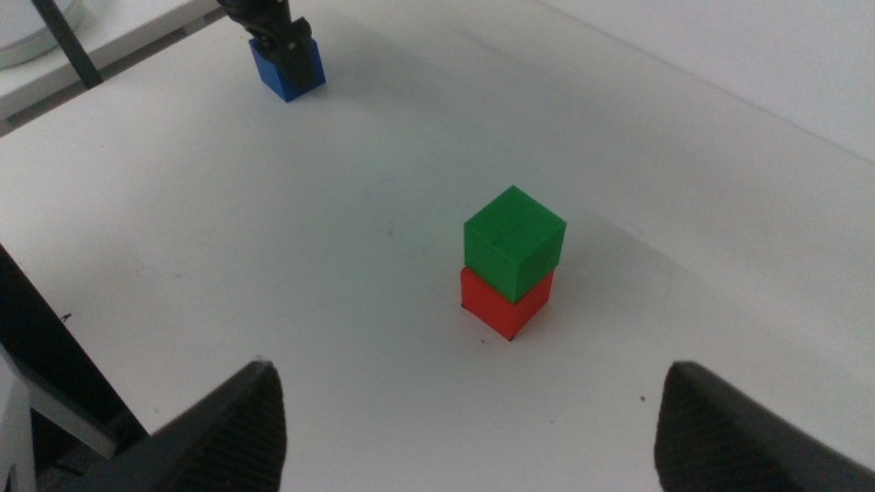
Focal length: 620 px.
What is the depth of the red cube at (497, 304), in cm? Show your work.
True span ≈ 6.1 cm
Endpoints: (463, 303), (542, 306)
Span in pixels = sqrt((542 - 463)^2 + (306 - 303)^2) = 79 px
Distance from the camera = focal length * true span / span in pixels = 620 * 6.1 / 79 = 47.9 cm
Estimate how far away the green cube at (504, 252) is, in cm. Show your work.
True span ≈ 6.5 cm
Endpoints: (483, 278), (542, 206)
Span in pixels = sqrt((542 - 483)^2 + (278 - 206)^2) = 93 px
Distance from the camera = focal length * true span / span in pixels = 620 * 6.5 / 93 = 43.3 cm
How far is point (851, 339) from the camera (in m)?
0.467
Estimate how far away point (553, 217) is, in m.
0.415
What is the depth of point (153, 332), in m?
0.488
